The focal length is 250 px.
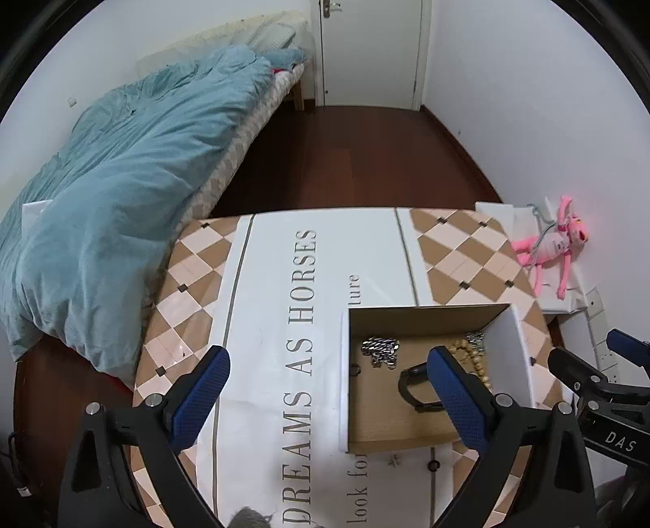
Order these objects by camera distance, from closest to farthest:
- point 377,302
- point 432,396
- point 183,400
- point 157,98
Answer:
1. point 183,400
2. point 432,396
3. point 377,302
4. point 157,98

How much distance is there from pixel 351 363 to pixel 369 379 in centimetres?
2.5

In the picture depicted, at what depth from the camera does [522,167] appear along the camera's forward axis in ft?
2.460

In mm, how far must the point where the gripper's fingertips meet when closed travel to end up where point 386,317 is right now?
107

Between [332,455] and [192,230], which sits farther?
[192,230]

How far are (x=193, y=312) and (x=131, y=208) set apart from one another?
0.172 m

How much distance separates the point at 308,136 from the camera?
145.3 cm

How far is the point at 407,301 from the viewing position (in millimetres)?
290

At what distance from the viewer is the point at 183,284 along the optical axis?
1.015ft

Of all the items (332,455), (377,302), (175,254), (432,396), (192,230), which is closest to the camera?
(332,455)

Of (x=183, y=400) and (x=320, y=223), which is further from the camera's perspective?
(x=320, y=223)

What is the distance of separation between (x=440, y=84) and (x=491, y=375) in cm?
200.0

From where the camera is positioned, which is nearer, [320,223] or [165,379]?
[165,379]

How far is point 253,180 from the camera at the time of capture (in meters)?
1.180

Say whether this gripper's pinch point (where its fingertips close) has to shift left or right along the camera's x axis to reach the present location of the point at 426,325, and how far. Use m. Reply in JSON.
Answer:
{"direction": "right", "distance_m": 0.102}

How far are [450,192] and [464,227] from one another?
92.8 cm

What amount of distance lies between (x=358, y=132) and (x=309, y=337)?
1.615m

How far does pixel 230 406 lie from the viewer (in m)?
0.224

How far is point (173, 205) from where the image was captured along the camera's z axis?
0.345m

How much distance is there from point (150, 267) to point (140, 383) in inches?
6.27

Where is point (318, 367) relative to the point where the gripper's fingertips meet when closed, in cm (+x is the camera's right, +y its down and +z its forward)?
(-0.8, 6.1, 11.9)

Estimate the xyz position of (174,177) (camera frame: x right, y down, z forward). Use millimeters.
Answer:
(-251, -162, 331)

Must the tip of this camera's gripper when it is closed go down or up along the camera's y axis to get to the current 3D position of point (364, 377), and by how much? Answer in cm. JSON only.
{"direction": "down", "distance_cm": 7.0}

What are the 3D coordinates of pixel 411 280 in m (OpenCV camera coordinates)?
(0.109, 0.005, 0.307)

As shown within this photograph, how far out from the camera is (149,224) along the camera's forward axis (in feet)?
0.960

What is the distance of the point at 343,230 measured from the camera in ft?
1.166

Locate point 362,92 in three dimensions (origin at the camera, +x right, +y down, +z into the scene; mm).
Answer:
(303, -1574, 1698)
